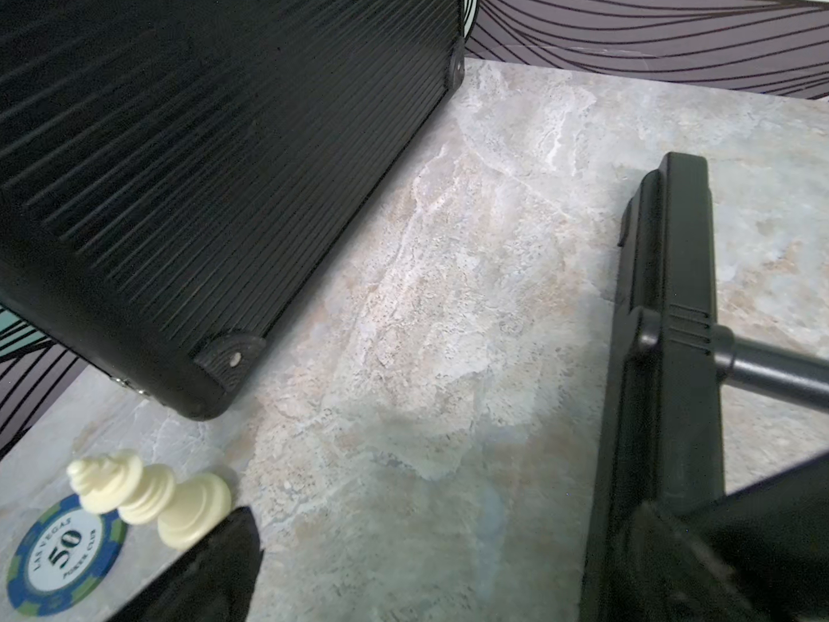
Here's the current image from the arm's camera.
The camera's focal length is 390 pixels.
<question>Tell me the horizontal and vertical moves to align the end effector with the blue poker chip at 65,555. I need it in mm. Number only. Use signs: + is left and up.</question>
<answer>+154, -69</answer>
<question>Tell me the distance from the viewpoint to the blue poker chip at 65,555. I need it in mm. Number only.</question>
<answer>155</answer>
